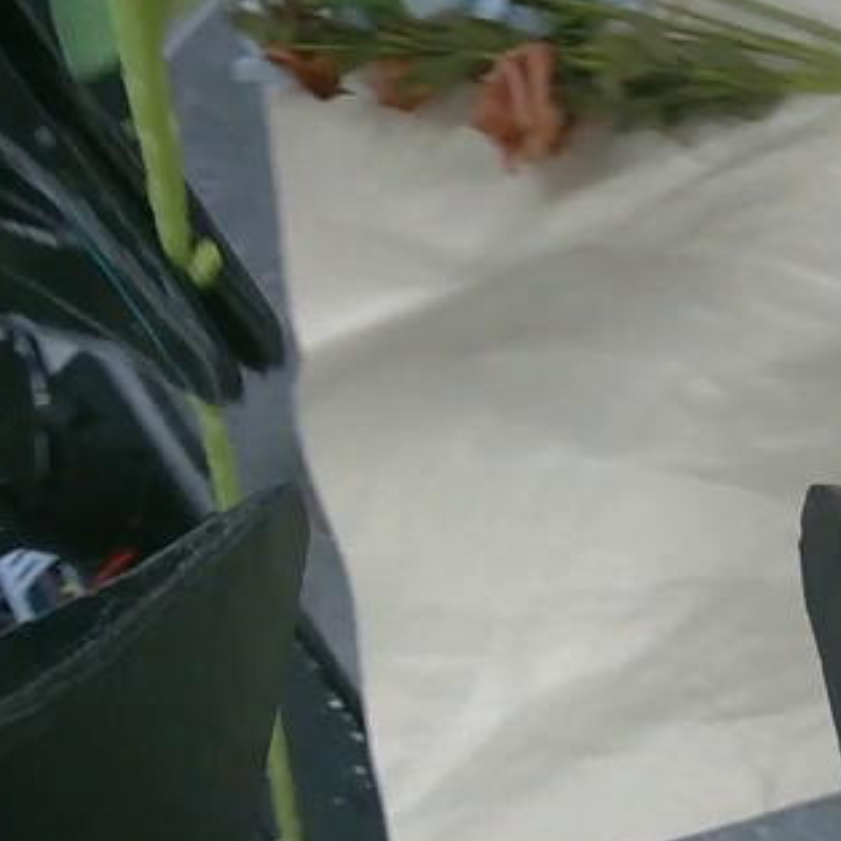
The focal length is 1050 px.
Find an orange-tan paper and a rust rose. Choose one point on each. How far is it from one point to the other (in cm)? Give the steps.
Orange-tan paper: at (585, 373), depth ~ 46.9 cm
Rust rose: at (520, 113), depth ~ 47.2 cm
Gap across the image ~ 12.1 cm
Depth gap = 47.2 - 46.9 = 0.3 cm
Straight-line distance = sqrt(gap across the image**2 + depth gap**2) = sqrt(12.1**2 + 0.3**2) = 12.1 cm
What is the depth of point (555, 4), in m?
0.497
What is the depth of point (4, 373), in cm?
45.8
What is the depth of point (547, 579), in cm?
44.5
